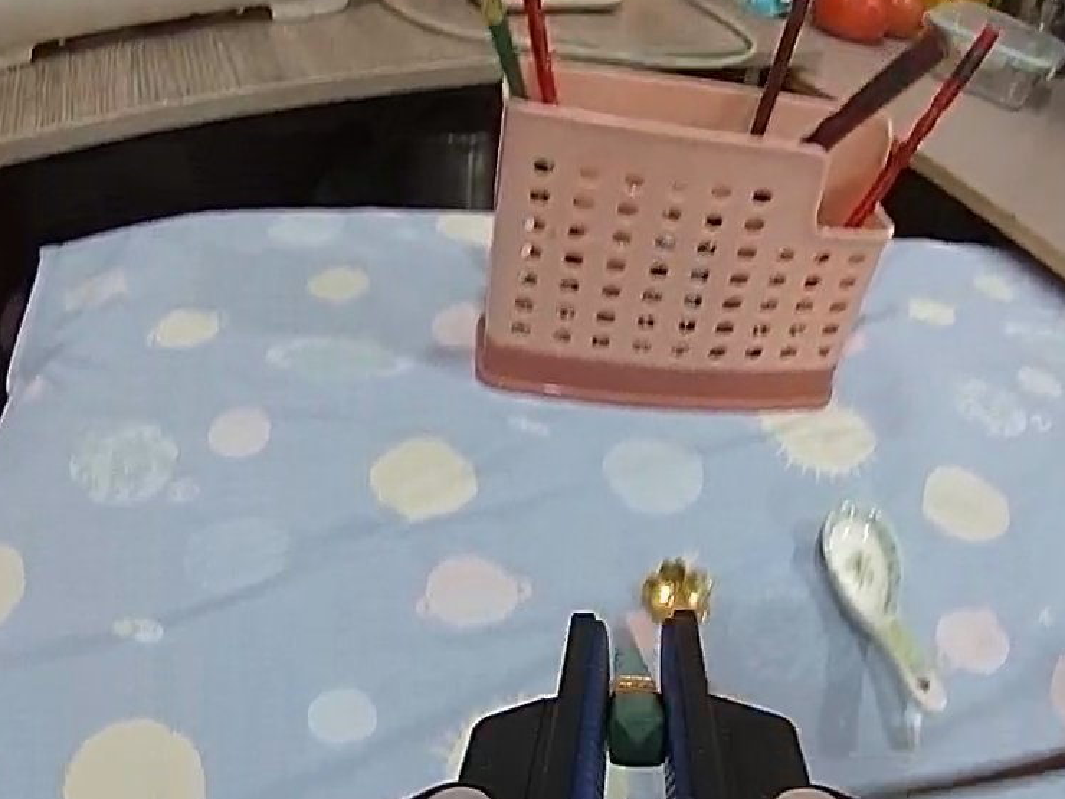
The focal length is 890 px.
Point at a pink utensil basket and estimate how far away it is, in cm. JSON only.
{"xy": [667, 262], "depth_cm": 39.0}
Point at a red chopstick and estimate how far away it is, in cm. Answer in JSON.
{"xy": [898, 159], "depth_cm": 41.6}
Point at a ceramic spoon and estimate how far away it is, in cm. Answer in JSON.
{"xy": [858, 542], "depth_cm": 37.9}
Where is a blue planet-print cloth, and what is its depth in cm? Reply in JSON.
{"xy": [242, 575], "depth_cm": 31.8}
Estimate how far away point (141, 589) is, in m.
0.301
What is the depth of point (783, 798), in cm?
7.8
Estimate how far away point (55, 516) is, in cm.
31.6
